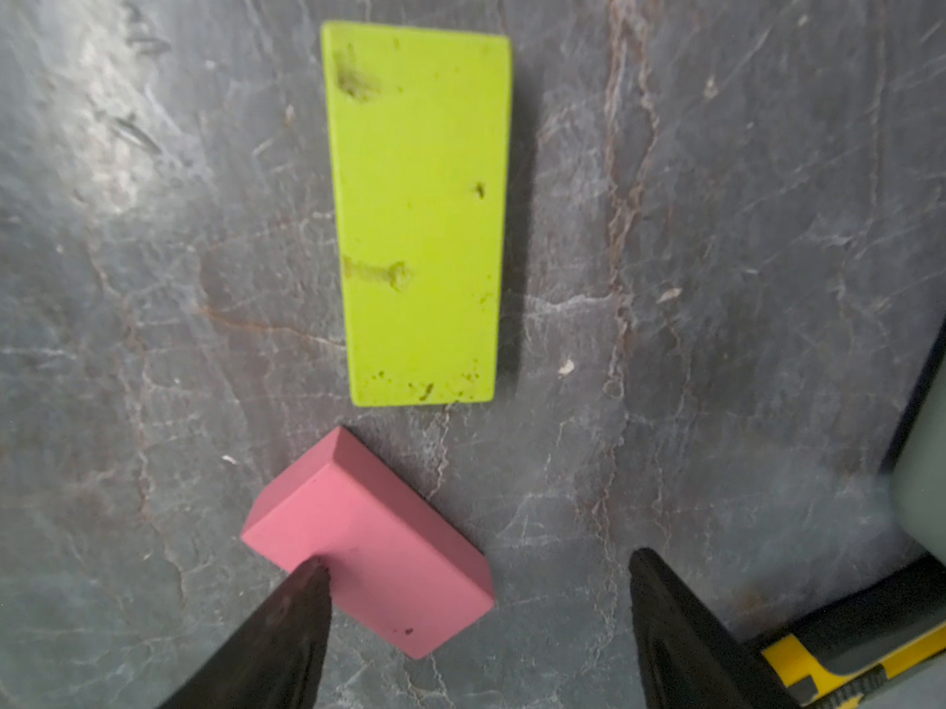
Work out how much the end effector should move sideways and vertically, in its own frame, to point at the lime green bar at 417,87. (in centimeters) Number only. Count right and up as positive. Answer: [-1.0, 9.4]
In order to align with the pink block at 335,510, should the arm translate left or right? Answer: left
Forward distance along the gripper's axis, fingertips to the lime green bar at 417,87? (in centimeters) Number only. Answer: 1.3
